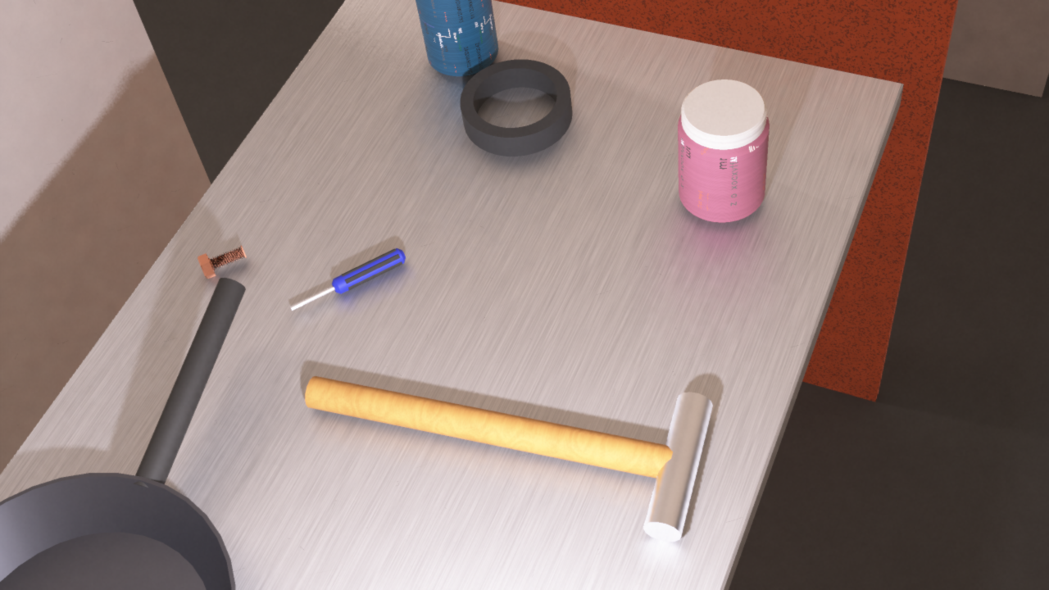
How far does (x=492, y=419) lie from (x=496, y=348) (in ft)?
0.281

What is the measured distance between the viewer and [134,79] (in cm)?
161.1

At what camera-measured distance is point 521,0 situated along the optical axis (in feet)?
5.410

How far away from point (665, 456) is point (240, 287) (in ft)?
1.154

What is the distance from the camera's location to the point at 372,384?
1.041 m

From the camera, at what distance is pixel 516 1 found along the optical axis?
5.425ft

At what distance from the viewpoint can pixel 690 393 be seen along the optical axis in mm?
975

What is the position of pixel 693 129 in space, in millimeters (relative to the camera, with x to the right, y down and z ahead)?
(132, -130, 1034)

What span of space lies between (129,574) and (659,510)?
15.15 inches

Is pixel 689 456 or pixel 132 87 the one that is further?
pixel 132 87

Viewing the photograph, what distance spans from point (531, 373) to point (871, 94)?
1.357 feet

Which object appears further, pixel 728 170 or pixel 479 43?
pixel 479 43

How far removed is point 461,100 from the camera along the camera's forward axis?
1192mm

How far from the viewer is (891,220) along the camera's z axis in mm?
1689

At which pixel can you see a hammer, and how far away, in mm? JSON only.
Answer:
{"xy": [546, 439], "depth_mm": 967}

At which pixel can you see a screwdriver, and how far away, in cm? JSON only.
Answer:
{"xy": [361, 274], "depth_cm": 109.3}

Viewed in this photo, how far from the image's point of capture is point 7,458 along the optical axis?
1.573 m

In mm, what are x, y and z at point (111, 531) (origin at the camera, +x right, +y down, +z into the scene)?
(-306, 175, 978)

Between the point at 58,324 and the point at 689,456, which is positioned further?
the point at 58,324
